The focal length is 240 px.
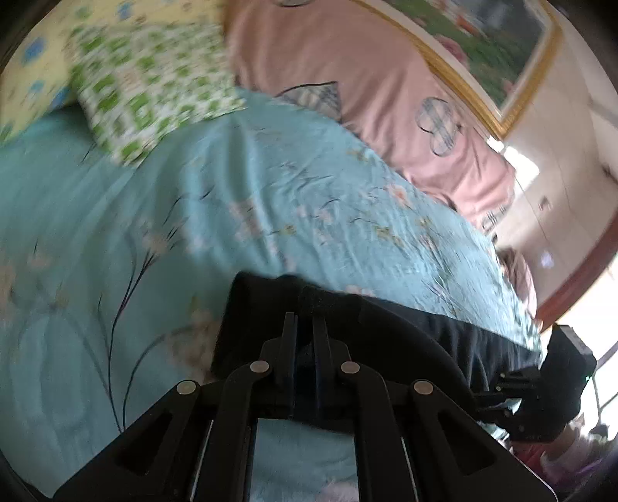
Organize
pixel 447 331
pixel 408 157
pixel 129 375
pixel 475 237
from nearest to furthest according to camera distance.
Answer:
pixel 129 375 → pixel 447 331 → pixel 408 157 → pixel 475 237

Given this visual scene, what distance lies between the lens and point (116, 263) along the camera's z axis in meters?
0.148

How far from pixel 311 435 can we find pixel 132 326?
0.148 meters

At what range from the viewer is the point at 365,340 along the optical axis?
15.9 cm

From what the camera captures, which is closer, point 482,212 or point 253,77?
point 253,77

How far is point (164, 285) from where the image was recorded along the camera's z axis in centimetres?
16.4

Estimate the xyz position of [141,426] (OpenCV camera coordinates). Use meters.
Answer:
(-0.048, 0.049, 0.045)

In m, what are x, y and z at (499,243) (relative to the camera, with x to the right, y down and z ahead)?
(1.354, -0.114, 1.243)

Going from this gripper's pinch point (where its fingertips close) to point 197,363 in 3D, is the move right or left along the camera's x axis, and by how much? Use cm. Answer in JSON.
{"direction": "left", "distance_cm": 7.2}

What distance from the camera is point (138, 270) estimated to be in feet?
0.515

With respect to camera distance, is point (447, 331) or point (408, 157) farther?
point (408, 157)

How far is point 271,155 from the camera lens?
383 millimetres

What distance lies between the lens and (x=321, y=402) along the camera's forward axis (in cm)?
6.4

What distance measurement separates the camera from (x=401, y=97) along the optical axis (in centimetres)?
48.8

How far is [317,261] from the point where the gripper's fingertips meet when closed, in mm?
146

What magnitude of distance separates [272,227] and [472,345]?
12.40 inches

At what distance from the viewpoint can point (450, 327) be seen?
0.859 feet

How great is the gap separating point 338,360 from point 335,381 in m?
0.012

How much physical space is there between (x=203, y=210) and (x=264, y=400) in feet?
0.703

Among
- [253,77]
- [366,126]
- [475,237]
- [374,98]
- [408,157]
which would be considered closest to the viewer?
[253,77]

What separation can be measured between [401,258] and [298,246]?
0.652 feet

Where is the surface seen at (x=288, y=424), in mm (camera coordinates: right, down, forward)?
(-10, 114, 138)

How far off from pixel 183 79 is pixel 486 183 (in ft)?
3.395

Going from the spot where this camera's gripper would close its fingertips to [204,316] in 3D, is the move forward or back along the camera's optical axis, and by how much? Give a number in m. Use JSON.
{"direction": "forward", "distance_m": 0.036}

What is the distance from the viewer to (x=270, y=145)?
1.326 feet

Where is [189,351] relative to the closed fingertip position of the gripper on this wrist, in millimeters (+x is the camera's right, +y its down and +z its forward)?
(-79, 28, 12)

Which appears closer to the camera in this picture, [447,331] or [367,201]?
[447,331]
